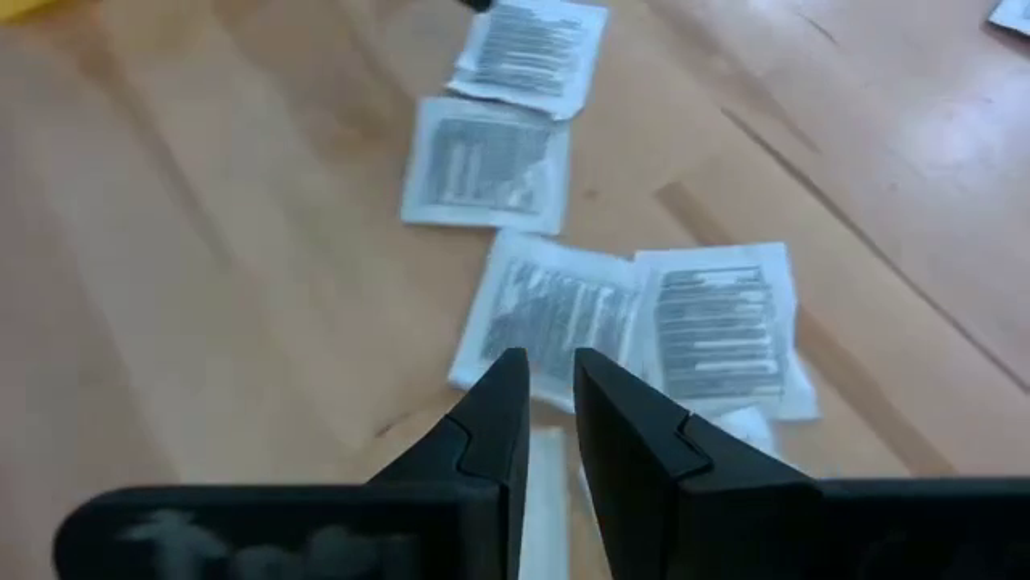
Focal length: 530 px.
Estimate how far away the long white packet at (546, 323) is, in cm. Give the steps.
Real span ≈ 5.0 cm
Edge pixels: (473, 305), (628, 344)
Apparent span = sqrt((628 - 473)^2 + (344 - 305)^2) = 160 px
Depth = focal length * real span / apparent span = 530 * 5.0 / 160 = 16.6 cm
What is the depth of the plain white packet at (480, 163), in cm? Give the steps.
Real span ≈ 5.6 cm
Edge pixels: (410, 158), (567, 171)
Apparent span = sqrt((567 - 410)^2 + (171 - 158)^2) = 158 px
Depth = focal length * real span / apparent span = 530 * 5.6 / 158 = 18.8 cm
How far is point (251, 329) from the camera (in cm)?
17.2
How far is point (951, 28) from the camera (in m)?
0.198
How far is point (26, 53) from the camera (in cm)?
21.9
